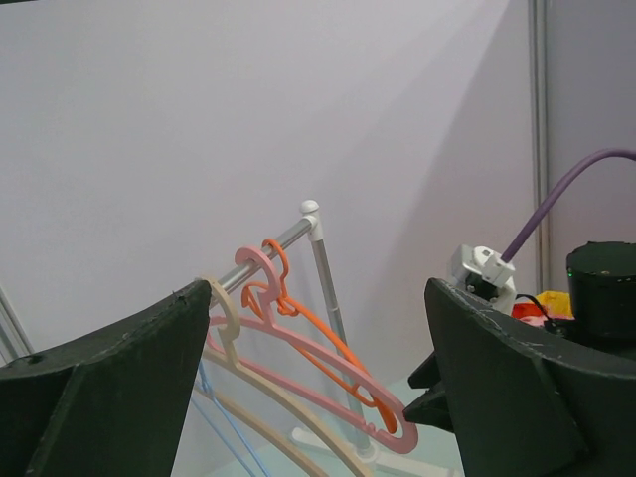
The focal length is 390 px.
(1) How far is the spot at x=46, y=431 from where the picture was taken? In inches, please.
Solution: 2.4in.
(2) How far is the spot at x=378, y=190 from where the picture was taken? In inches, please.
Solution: 33.3in.
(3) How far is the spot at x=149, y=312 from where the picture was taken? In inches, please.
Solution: 4.3in.
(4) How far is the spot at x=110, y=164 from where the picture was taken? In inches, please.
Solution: 25.2in.
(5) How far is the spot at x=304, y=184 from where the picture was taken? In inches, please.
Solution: 30.7in.
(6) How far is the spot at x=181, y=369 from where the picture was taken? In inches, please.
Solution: 4.7in.
